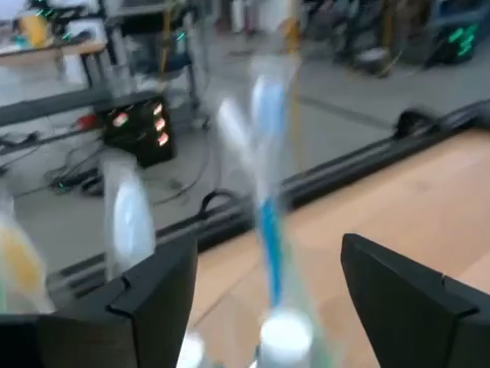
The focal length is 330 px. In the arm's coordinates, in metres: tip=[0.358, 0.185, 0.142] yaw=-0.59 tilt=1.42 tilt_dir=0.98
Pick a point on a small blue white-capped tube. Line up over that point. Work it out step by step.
Small blue white-capped tube: at (286, 332)
Going straight down, the gripper lands at: (267, 344)
Gap right in the picture ≈ 0.008 m
Gap up in the picture ≈ 0.006 m
Picture right, in the arm's axes = (cos(yaw), sin(yaw)) = (cos(-0.59), sin(-0.59)) = (0.831, -0.556)
Picture up, in the arm's axes = (-sin(yaw), cos(yaw)) = (0.556, 0.831)
Move = gap right · picture right + gap up · picture up = 0.008 · (0.831, -0.556) + 0.006 · (0.556, 0.831) = (0.010, 0.001) m
New position = tip + move = (0.358, 0.185) + (0.010, 0.001) = (0.368, 0.186) m
Length of the move = √(0.010² + 0.001²) = 0.010 m
Already lined up (within 0.02 m)? 0.010 < 0.02, so yes
